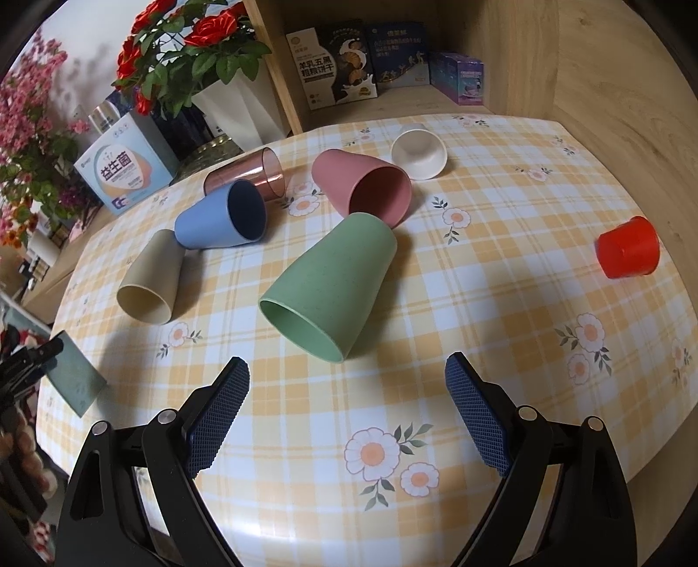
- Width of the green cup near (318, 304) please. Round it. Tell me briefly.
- Around 0.06 metres, I'd say.
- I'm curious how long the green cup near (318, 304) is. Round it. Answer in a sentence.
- It measures roughly 0.12 metres.
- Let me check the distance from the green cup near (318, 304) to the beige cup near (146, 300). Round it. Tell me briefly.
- Looks like 0.25 metres.
